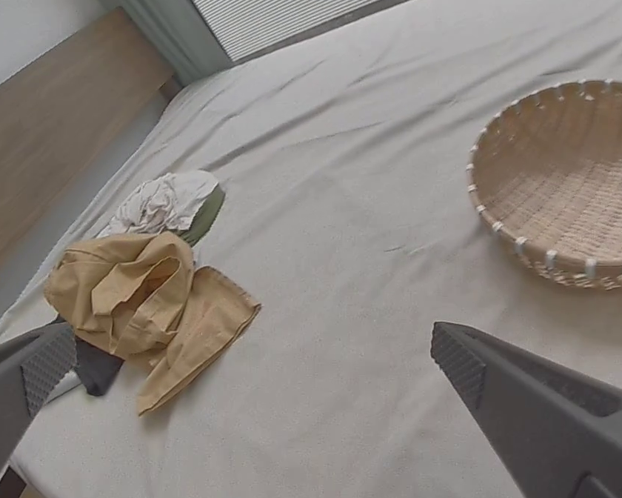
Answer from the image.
Quick one: how much further out is the spot at (x=55, y=207) than the spot at (x=415, y=326)? Don't use digits.
Answer:
sixty centimetres
How much distance separates the camera from the spot at (x=576, y=226)? Don't use digits.
Answer:
forty-one centimetres
Distance, the spot at (x=389, y=354) to the spot at (x=246, y=6)? Don't use digits.
Answer:
one hundred thirty-nine centimetres
